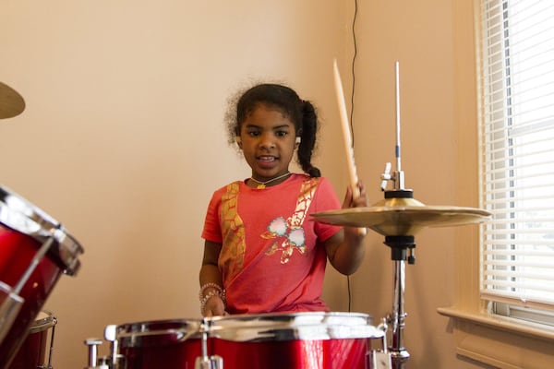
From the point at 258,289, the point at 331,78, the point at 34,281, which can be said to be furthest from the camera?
the point at 331,78

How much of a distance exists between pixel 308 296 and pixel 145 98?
2.30ft

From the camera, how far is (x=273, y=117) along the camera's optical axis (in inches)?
43.6

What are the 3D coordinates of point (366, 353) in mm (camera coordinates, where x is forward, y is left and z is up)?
(699, -126, -240)

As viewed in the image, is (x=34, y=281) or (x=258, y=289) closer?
(x=34, y=281)

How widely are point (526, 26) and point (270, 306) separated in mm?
776

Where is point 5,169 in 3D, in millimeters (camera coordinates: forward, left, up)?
(1188, 653, 37)

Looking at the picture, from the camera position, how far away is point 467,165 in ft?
3.52

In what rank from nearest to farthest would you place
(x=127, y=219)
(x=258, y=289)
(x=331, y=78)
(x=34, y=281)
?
(x=34, y=281) → (x=258, y=289) → (x=127, y=219) → (x=331, y=78)

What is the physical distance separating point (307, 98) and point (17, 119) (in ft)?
2.66

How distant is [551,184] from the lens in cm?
89

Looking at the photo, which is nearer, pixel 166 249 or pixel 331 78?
pixel 166 249

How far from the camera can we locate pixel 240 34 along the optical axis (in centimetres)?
147

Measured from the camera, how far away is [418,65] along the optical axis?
126cm

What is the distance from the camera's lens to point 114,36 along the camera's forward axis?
1.32m

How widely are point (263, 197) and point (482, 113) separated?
0.51 meters

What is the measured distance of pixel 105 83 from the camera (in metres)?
1.30

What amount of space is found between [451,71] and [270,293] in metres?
0.65

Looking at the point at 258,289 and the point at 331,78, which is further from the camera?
the point at 331,78

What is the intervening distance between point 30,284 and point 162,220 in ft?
2.64

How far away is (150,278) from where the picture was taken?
132 centimetres

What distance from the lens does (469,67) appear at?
3.56 feet

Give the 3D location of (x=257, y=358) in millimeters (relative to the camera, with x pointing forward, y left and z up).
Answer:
(611, 25, -215)
